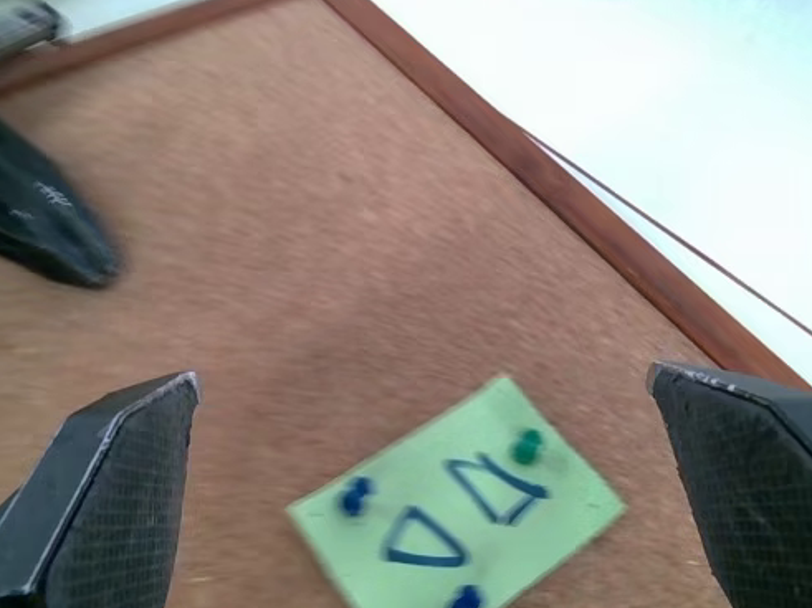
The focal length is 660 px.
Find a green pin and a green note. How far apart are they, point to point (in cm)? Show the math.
Green pin: at (526, 446), depth: about 19.0 cm
Green note: at (457, 516), depth: about 18.1 cm
Difference in the image plane: about 2.8 cm
Depth difference = 19.0 - 18.1 = 0.9 cm
Total distance = sqrt(difference in the image plane^2 + depth difference^2) = sqrt(2.8^2 + 0.9^2) = 2.9 cm
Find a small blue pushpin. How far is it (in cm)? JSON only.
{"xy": [465, 607], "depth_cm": 16.6}
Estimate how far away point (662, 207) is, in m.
0.26
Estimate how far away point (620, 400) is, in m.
0.20
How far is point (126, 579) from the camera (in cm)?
7.2
